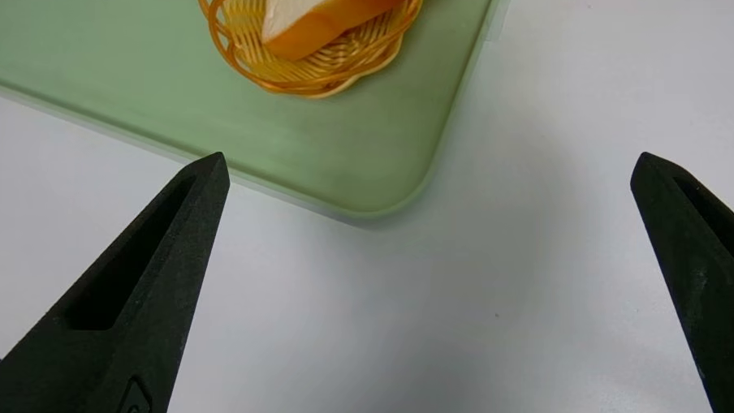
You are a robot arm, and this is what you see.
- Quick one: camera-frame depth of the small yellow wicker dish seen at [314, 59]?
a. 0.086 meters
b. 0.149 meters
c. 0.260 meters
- c
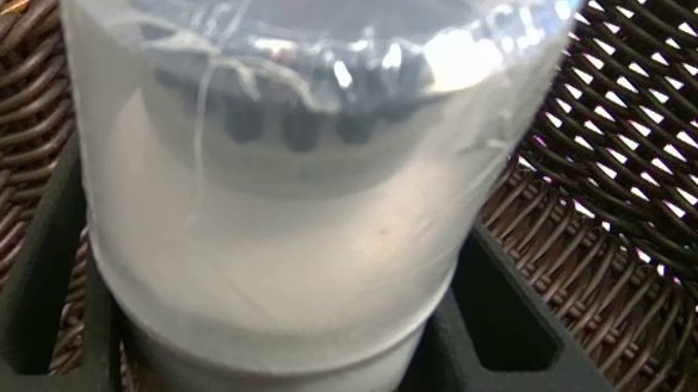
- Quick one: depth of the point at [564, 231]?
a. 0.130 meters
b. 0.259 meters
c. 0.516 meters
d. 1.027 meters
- b
